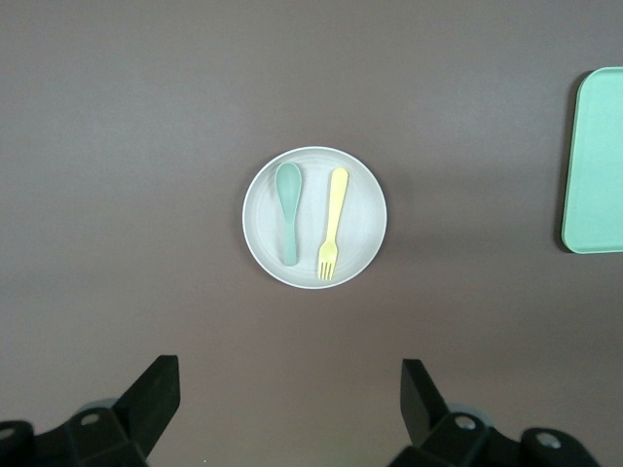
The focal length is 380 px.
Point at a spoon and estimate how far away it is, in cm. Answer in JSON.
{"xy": [290, 209], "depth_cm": 52.6}
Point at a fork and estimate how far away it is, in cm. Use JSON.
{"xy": [332, 223], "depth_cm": 53.9}
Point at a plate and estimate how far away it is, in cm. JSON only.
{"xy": [366, 221], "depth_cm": 54.7}
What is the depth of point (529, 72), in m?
0.52
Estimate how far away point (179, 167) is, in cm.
52.0
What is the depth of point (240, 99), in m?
0.51
